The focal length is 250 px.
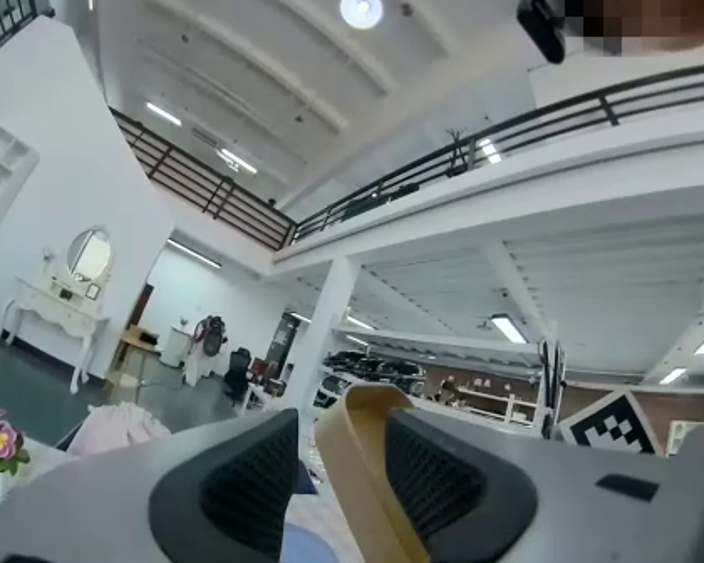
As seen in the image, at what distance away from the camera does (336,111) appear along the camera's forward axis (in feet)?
17.699

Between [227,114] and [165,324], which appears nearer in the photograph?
[165,324]

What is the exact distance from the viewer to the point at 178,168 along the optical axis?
3.947 metres

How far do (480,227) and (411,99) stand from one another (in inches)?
146.43

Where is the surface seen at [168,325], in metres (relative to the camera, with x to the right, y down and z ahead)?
(-3.604, 0.860, 4.239)

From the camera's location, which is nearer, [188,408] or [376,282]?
[188,408]

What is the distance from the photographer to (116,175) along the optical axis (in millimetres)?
2068

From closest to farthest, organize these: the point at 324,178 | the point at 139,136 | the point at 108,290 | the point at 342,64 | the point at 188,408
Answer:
the point at 108,290
the point at 188,408
the point at 139,136
the point at 342,64
the point at 324,178

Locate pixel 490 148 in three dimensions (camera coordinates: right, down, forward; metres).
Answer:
(1.433, -1.380, 2.290)

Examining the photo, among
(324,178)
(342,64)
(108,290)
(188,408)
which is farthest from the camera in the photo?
(324,178)

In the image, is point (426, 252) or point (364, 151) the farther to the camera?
point (364, 151)

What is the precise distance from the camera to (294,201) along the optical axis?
6.825m

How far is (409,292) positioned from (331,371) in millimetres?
2182

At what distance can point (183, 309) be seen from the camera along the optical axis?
4.478 metres

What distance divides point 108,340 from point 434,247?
3.356 metres

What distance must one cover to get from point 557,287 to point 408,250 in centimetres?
175.0

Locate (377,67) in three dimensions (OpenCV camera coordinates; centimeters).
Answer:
(55.7, -426.9, 420.4)

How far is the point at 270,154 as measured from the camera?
7014mm

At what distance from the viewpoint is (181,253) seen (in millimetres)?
4570

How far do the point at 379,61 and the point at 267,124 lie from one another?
3.333 m

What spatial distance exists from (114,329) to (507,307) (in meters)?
4.787

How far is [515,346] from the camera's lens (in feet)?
3.963

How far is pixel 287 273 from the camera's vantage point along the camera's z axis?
13.913 feet
